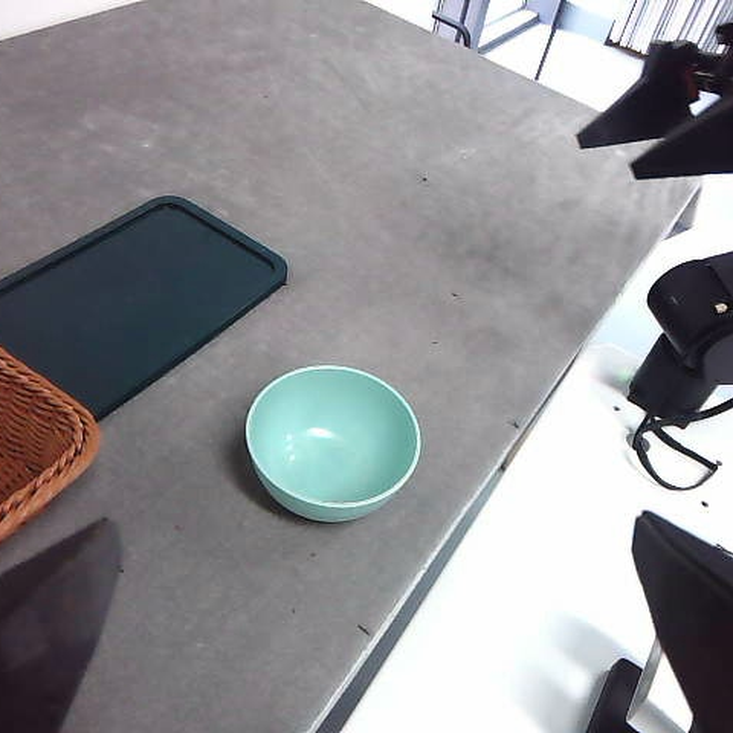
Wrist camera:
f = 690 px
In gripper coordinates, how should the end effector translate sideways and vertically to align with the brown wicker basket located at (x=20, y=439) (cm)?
23.8 centimeters left / 13.4 centimeters down
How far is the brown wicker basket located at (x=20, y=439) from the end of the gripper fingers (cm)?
41.3 centimeters
